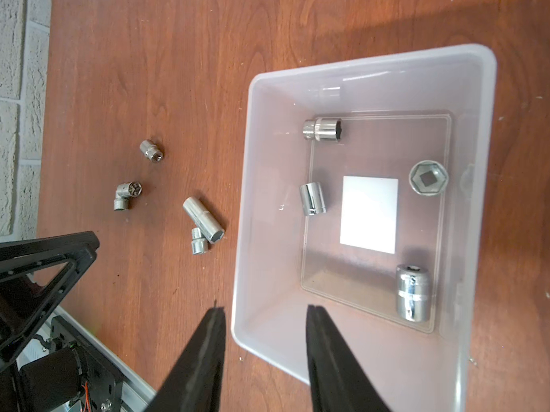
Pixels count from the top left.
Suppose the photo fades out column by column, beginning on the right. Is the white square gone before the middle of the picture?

yes

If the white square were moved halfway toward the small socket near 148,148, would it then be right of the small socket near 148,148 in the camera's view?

yes

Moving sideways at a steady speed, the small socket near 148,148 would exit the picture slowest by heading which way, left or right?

right

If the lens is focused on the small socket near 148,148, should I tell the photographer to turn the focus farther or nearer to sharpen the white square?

nearer

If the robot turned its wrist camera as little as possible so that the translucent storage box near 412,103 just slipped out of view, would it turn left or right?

left

